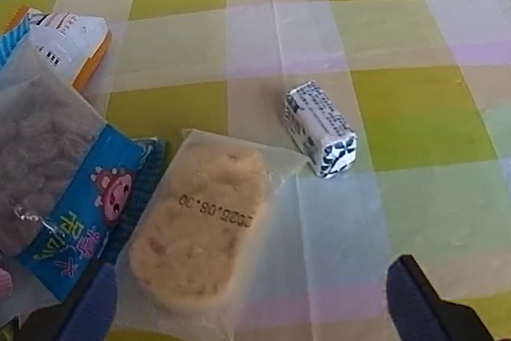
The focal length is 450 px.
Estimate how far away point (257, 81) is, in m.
0.202
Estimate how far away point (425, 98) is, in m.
0.189
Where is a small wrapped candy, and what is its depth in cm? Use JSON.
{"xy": [319, 130], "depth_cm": 15.8}
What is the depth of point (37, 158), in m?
0.132
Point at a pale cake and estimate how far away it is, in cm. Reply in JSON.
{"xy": [194, 235], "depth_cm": 14.1}
